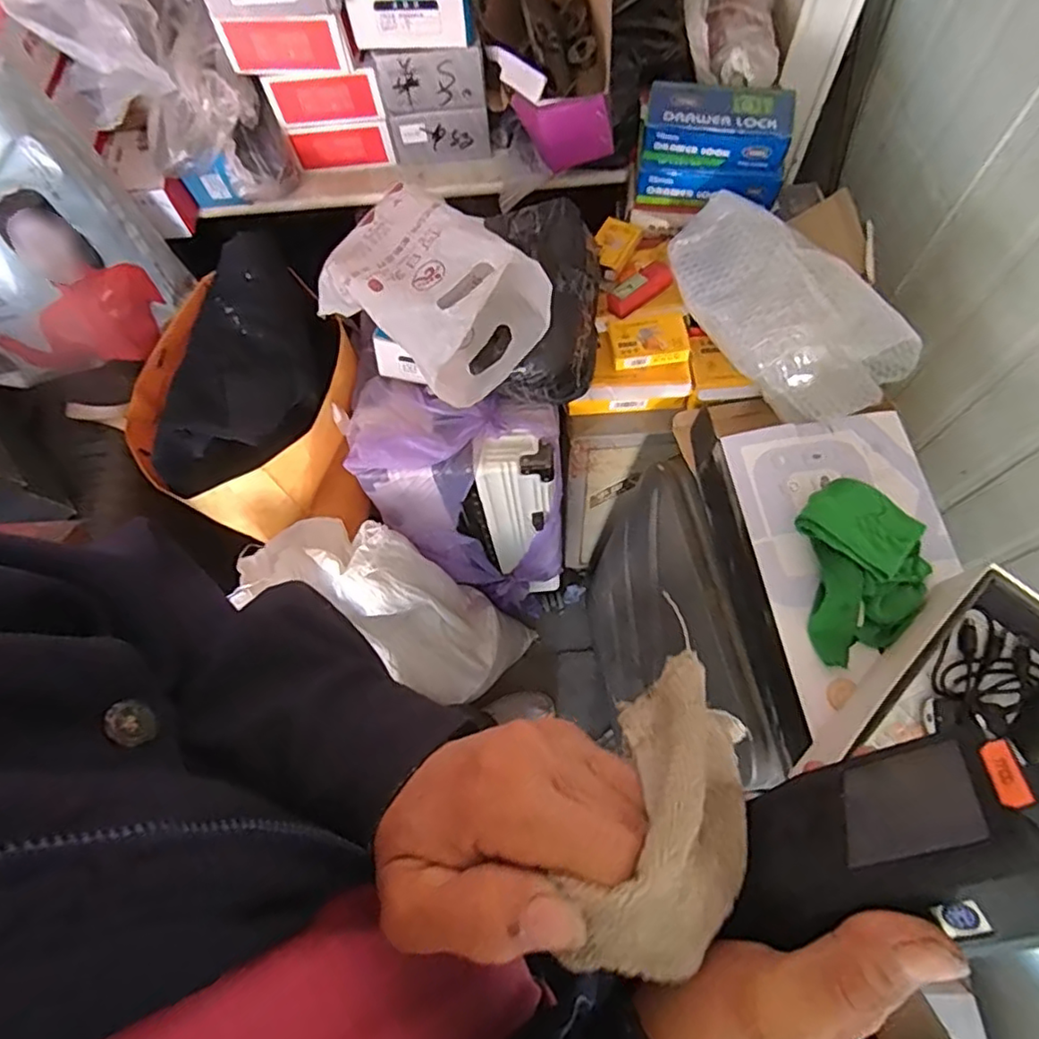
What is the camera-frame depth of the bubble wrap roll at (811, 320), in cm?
69.5
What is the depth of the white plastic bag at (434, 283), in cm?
69.7
